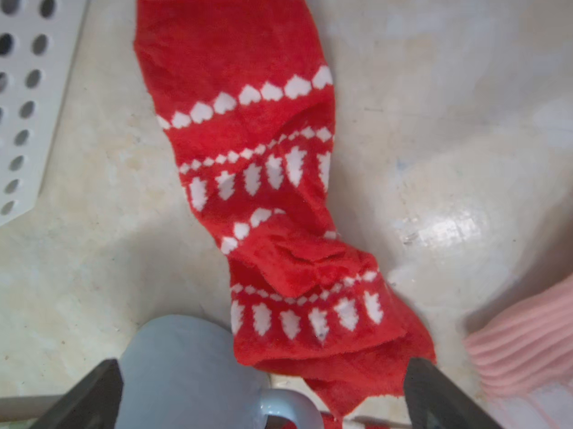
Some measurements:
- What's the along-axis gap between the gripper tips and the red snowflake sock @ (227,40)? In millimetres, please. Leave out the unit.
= 73
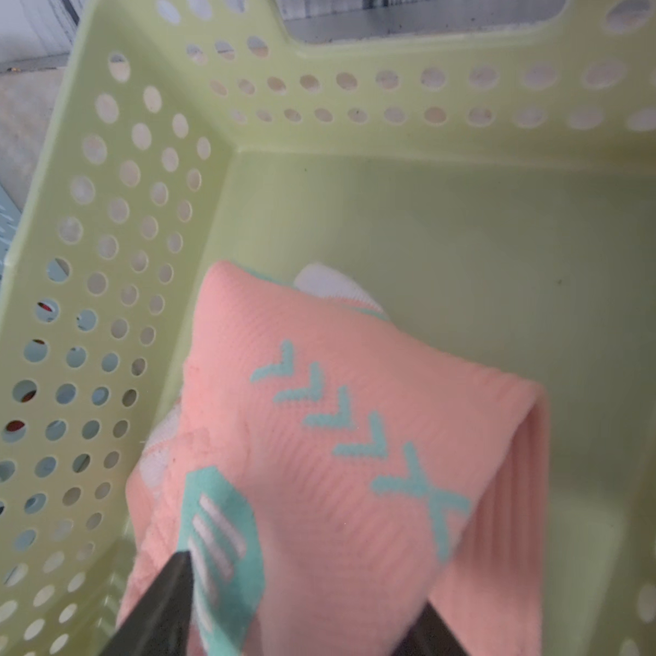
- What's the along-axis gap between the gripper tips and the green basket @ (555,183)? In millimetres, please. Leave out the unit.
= 76
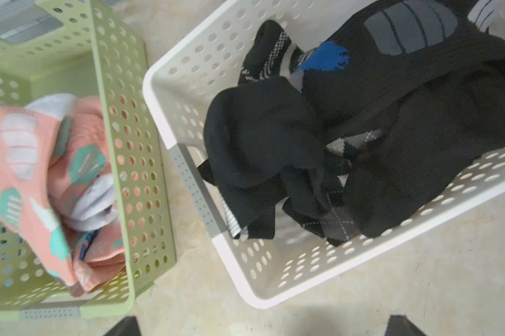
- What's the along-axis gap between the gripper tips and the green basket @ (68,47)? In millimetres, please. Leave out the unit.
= 279
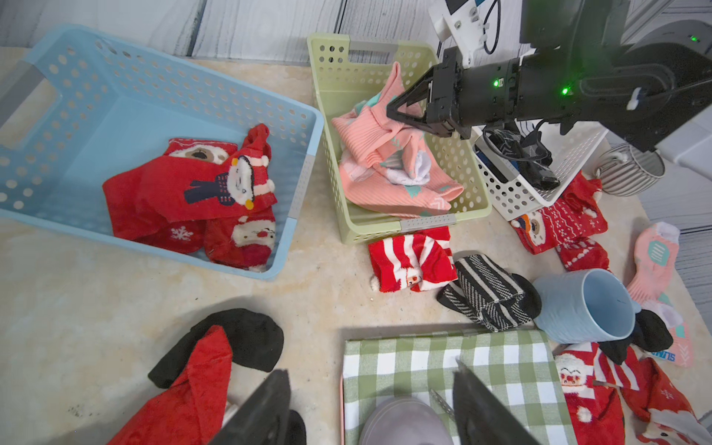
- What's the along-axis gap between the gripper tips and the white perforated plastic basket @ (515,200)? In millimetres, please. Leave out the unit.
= 320
